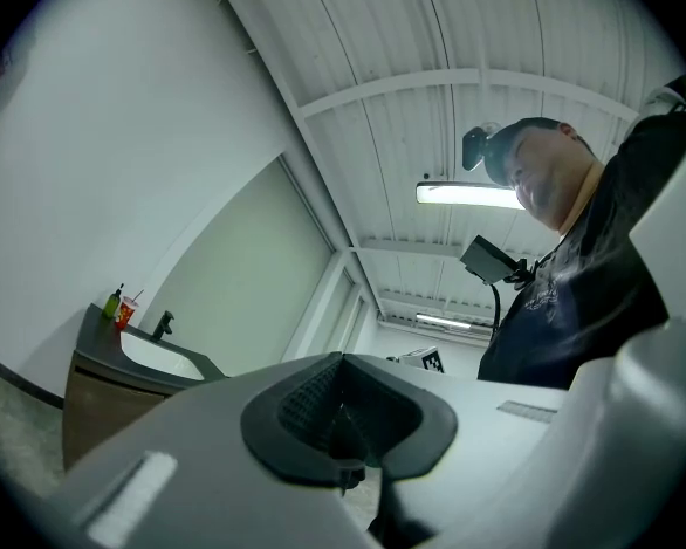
(1) The spot at pixel (468, 329) is less than 200cm from camera, true? Return a boolean.
Solution: False
(2) Can you tell how far the spot at pixel (473, 361) is from the camera?
Solution: ~345cm.
(3) Camera distance of the spot at pixel (263, 311)?
Solution: ~161cm.
(4) Find the distance between the spot at pixel (429, 211) and the camera.
Solution: ~179cm.
